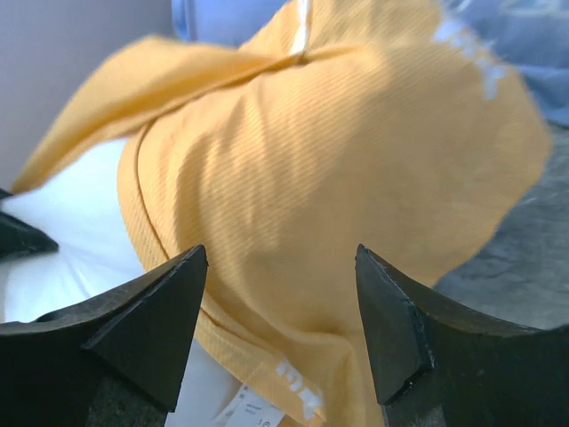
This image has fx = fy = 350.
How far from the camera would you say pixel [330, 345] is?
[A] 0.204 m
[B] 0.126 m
A

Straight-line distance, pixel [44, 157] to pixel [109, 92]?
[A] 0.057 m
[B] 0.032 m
A

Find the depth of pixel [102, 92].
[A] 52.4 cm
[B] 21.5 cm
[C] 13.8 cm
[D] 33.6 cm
B

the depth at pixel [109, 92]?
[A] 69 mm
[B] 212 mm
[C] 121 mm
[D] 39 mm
B

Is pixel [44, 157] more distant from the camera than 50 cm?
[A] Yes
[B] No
B

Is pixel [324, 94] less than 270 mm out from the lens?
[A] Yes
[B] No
A

